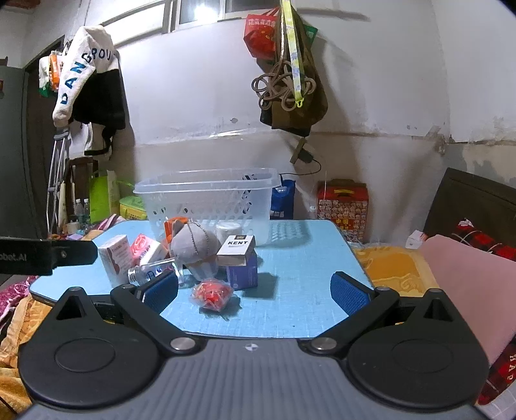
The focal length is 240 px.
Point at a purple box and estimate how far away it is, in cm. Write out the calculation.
Location: (241, 277)
Edges: (226, 272), (257, 268)
Span in pixels = √((257 − 226)² + (272 − 268)²) = 31 px
Actual span ≈ 4.1 cm
Distance = focal length × actual span ÷ span in pixels = 240 × 4.1 ÷ 31 = 31.7 cm
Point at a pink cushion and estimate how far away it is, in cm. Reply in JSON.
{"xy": [448, 258], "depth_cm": 59.9}
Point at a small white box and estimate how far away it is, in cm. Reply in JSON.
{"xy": [115, 254], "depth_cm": 29.9}
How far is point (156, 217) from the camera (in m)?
0.438
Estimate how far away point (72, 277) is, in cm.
32.5
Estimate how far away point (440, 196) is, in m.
0.974
